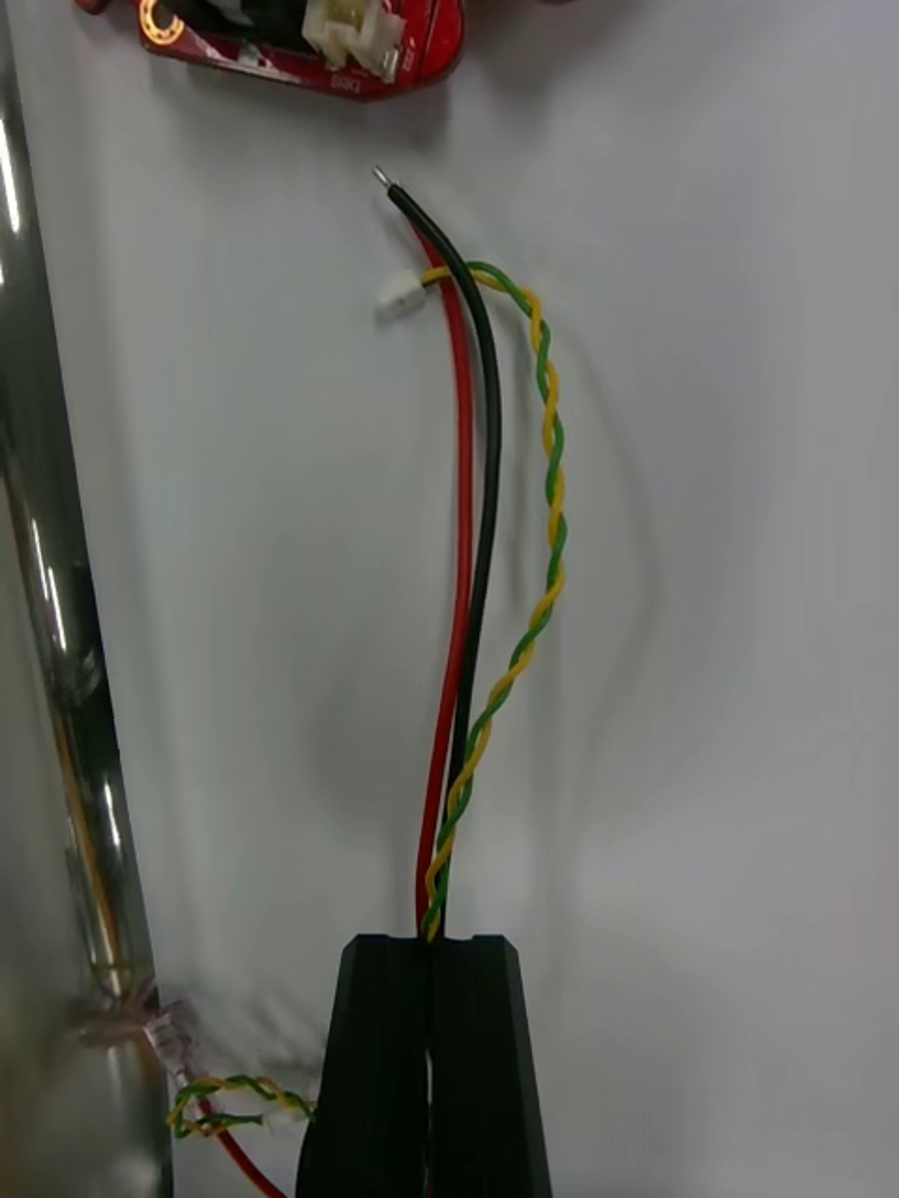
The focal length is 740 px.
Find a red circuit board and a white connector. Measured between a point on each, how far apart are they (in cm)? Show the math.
Red circuit board: at (431, 40), depth ≈ 7.9 cm
White connector: at (375, 40), depth ≈ 7.6 cm
Offset in the image plane ≈ 0.6 cm
Depth offset = 7.9 − 7.6 = 0.3 cm
Distance = √(offset in the image plane² + depth offset²) = √(0.6² + 0.3²) = 0.7 cm
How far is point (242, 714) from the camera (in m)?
0.118
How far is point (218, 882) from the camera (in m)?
0.127
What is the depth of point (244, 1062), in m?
0.138
